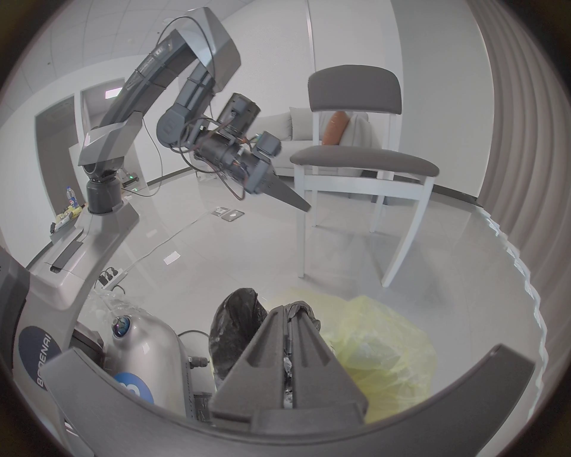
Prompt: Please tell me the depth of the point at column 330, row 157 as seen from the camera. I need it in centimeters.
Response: 32.1

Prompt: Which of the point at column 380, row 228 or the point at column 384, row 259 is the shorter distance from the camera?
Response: point at column 384, row 259

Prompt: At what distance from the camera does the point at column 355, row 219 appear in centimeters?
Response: 92.4

